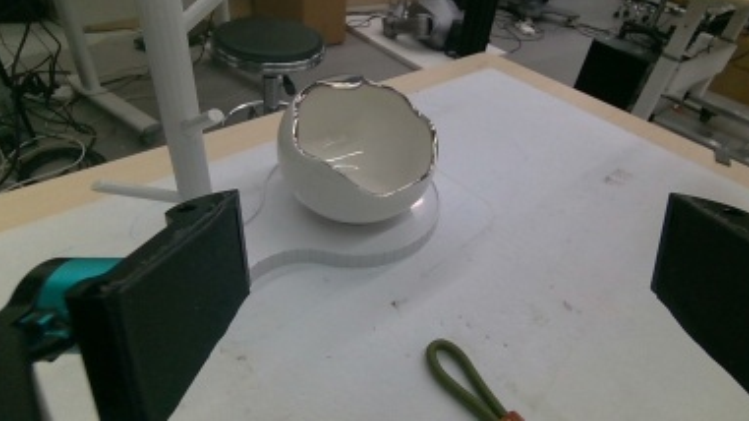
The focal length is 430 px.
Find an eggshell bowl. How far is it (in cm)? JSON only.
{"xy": [358, 150], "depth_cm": 40.3}
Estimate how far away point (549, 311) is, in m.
0.349
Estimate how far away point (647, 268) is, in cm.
40.6
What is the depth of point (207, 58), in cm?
209.1
